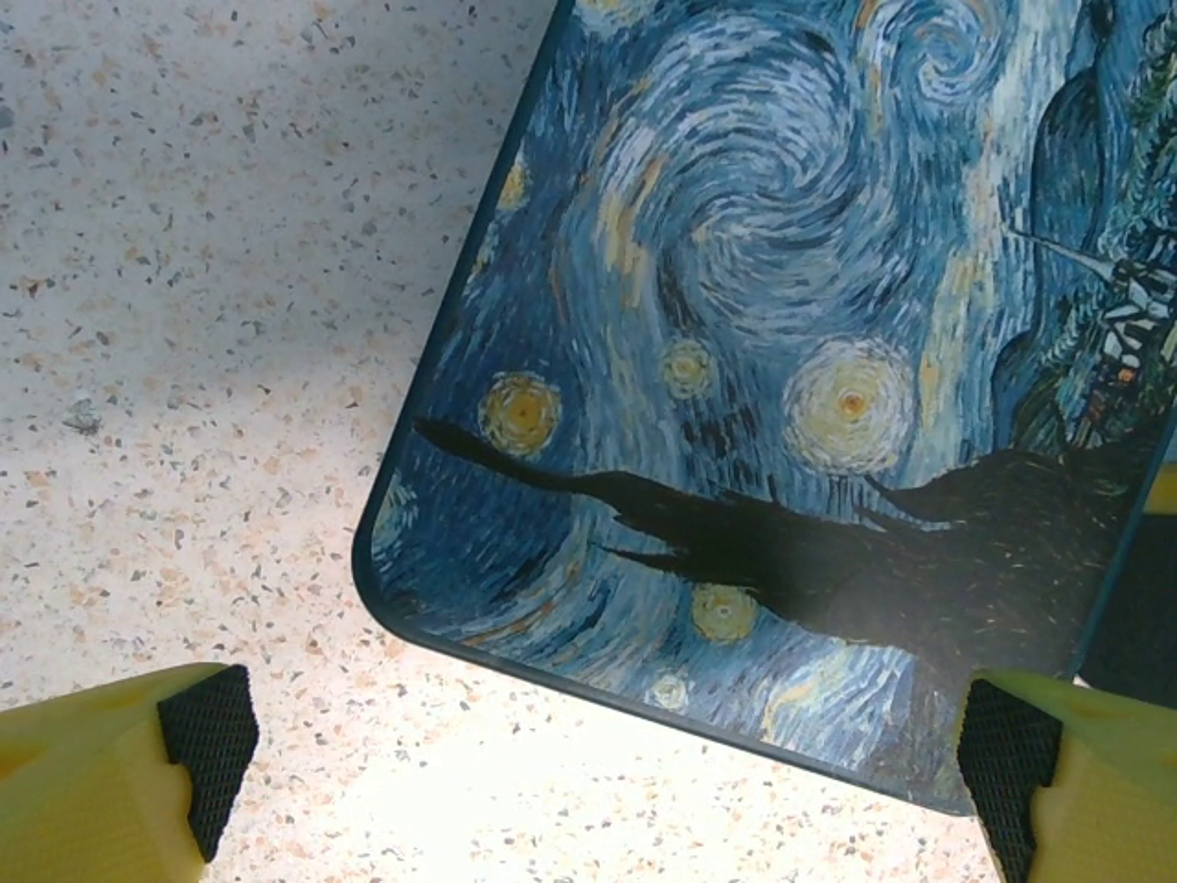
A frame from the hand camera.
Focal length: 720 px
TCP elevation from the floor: 3.9 inches
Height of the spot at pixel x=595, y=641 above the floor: 2.9 inches
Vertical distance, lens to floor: 7.4 inches
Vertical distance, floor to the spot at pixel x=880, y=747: 2.9 inches
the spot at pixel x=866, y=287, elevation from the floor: 3.0 inches
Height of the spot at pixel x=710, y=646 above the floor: 2.9 inches
